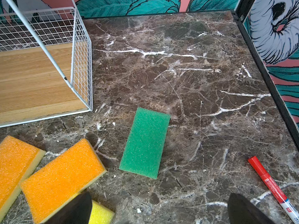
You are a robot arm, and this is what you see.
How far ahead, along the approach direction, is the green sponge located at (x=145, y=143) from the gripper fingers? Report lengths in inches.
6.1 in
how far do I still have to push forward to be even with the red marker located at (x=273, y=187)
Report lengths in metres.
0.105 m
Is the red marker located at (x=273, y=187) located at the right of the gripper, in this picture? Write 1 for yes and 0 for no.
1
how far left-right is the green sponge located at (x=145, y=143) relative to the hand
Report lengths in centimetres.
Left 2.2 cm
